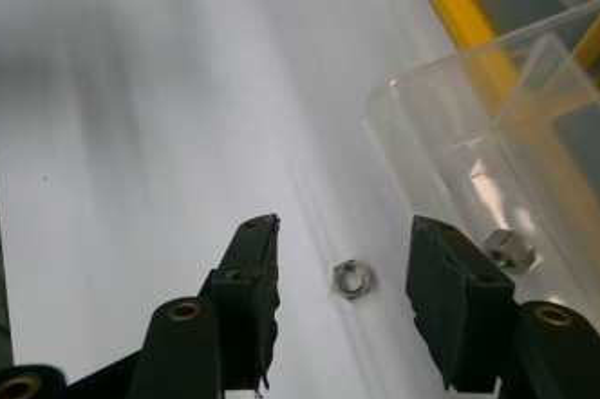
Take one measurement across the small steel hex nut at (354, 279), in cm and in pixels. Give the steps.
True size ≈ 2.3 cm
Endpoints: (333, 279), (373, 279)
Size in pixels = 373 - 333 = 40 px
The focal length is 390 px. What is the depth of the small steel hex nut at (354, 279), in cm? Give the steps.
Depth = focal length × true size / size in pixels = 390 × 2.3 / 40 = 22.4 cm
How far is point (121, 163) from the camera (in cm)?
27.6
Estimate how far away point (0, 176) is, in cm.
28.3
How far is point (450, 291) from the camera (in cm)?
7.8
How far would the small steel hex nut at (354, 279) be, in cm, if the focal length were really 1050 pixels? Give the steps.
Depth = focal length × true size / size in pixels = 1050 × 2.3 / 40 = 60.4 cm
